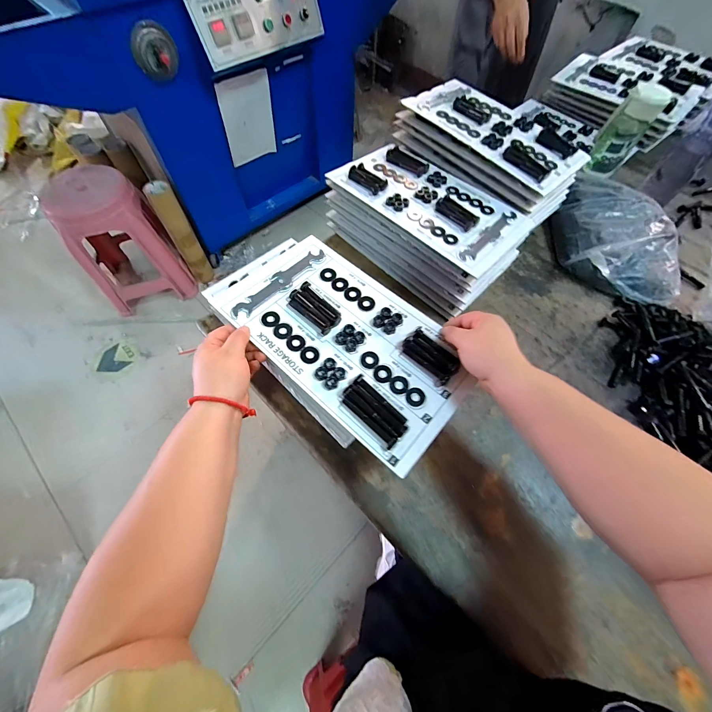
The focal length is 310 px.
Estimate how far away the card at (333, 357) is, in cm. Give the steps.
Endpoints: (236, 270), (445, 427)
Actual span ≈ 35.2 cm
Span in the image = √((445 - 236)² + (427 - 270)²) = 261 px
Depth = focal length · actual span / span in the image = 310 · 35.2 / 261 = 41.8 cm
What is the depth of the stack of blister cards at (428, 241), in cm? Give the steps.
Endpoints: (341, 165), (496, 280)
Actual span ≈ 37.0 cm
Span in the image = √((496 - 341)² + (280 - 165)²) = 193 px
Depth = focal length · actual span / span in the image = 310 · 37.0 / 193 = 59.4 cm
